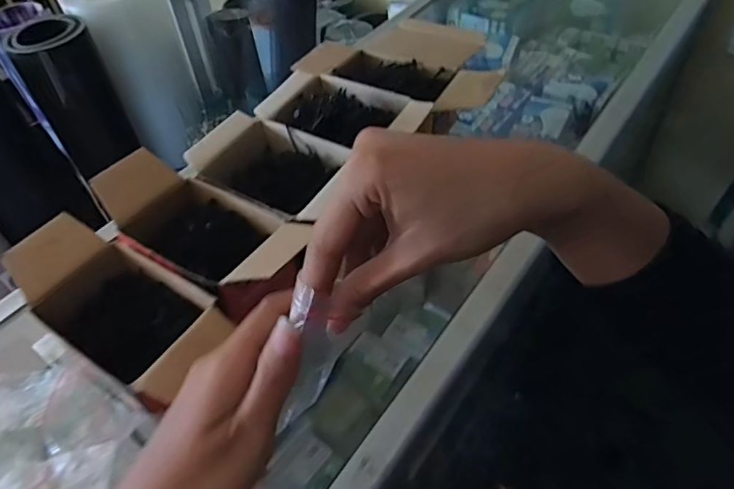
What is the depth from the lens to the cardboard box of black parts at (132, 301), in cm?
39.7
